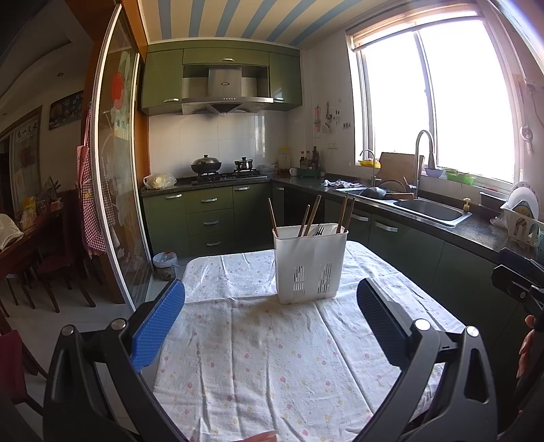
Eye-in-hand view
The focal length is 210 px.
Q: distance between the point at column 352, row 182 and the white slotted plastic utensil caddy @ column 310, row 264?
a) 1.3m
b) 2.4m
a)
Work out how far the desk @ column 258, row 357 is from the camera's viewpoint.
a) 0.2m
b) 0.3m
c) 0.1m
b)
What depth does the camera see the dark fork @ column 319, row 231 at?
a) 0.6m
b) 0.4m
b)
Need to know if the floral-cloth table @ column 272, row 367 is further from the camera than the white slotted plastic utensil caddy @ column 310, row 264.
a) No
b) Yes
a)
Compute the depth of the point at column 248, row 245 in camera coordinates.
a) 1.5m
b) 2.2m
b)
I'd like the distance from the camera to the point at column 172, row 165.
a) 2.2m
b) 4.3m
a)
